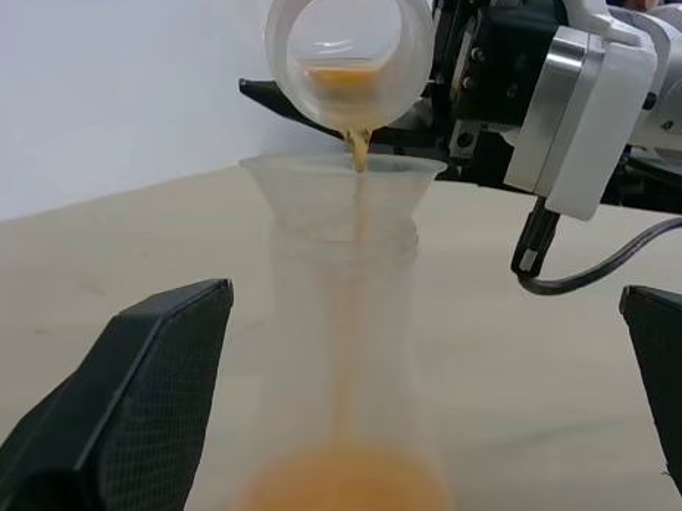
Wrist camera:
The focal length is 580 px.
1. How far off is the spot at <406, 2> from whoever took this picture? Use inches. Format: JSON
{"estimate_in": 6.7}
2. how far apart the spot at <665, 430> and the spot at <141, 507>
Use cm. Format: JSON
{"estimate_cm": 7.2}
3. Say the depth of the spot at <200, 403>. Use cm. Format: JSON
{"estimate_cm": 8.6}
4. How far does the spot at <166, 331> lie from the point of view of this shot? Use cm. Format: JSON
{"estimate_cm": 7.5}
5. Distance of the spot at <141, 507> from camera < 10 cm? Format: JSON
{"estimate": true}
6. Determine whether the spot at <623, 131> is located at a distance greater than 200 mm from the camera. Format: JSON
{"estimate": false}
